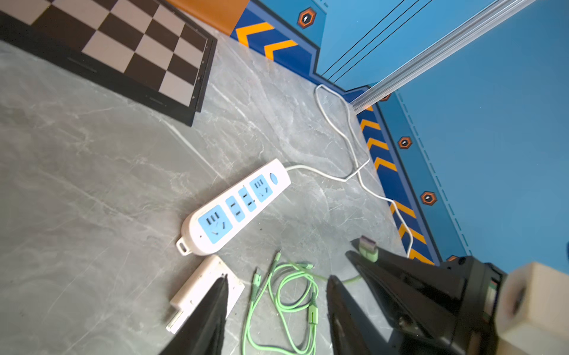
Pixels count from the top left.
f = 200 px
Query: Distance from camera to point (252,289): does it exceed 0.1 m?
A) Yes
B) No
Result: A)
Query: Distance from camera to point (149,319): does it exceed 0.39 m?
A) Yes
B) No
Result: B)
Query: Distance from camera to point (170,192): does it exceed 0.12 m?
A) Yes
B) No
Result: A)
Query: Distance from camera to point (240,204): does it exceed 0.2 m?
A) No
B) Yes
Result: B)
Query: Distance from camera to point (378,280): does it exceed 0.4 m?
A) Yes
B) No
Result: B)
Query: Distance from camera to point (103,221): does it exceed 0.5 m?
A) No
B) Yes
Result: A)
